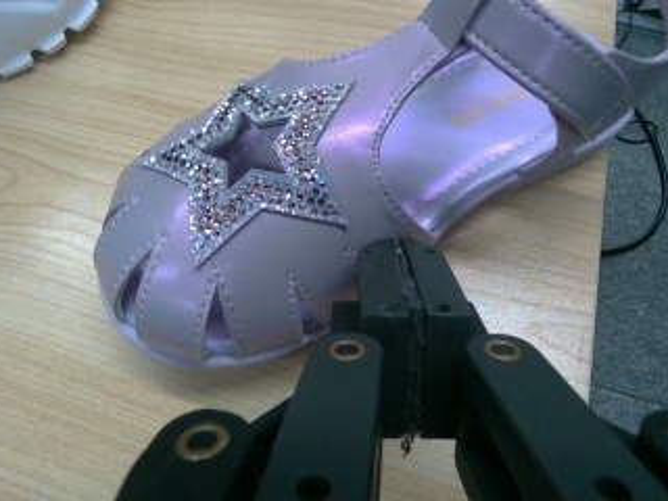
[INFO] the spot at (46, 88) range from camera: 17.3 cm.
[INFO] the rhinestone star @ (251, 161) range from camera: 10.3 cm.
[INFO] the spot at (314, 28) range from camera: 18.7 cm.
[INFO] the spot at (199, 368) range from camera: 11.6 cm.
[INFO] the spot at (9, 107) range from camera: 17.0 cm.
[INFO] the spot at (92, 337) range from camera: 13.3 cm.
